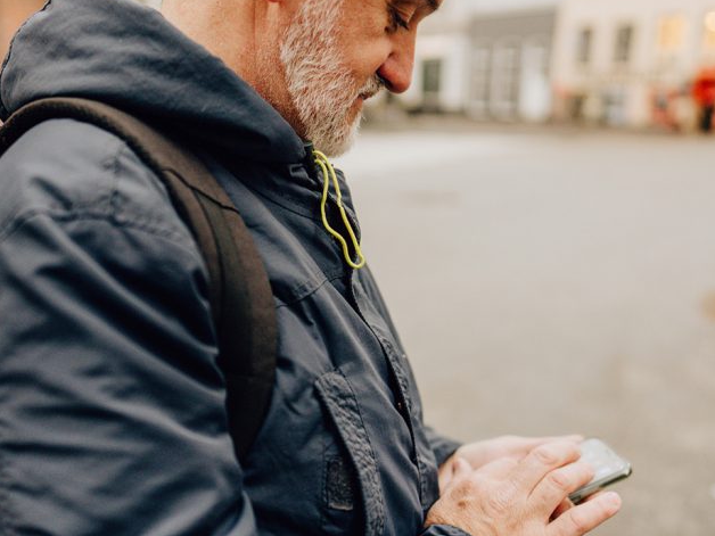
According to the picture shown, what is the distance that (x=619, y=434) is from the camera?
13.5 feet

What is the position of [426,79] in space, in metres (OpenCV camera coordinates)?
(3.56, -9.95, 37.48)

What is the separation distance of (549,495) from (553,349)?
417 centimetres

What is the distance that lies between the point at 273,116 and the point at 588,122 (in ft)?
103

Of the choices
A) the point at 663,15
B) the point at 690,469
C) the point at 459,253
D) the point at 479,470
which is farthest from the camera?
the point at 663,15

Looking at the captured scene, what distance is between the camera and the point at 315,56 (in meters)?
1.19

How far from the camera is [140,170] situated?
88 cm

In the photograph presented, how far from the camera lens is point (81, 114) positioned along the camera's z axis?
0.91 meters

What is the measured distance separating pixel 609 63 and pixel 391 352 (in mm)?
31824

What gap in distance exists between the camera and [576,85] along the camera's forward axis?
31316mm

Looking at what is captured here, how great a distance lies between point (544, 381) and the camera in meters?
4.75

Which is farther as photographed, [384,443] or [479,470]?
[479,470]

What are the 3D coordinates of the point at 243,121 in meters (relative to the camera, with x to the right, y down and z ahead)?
(-0.17, -0.22, 1.04)

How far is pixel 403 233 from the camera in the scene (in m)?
9.11

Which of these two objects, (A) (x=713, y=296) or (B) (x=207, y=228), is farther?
(A) (x=713, y=296)

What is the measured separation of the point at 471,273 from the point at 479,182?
6.62m

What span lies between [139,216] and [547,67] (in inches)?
1348

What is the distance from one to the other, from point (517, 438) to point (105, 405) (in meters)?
1.18

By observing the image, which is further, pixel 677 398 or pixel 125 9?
pixel 677 398

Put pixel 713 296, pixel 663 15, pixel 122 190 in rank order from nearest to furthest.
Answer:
pixel 122 190 → pixel 713 296 → pixel 663 15

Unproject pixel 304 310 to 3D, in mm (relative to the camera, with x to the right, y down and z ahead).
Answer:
(-83, 65, 1079)

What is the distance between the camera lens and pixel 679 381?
191 inches

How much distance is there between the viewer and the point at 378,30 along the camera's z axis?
1225 mm
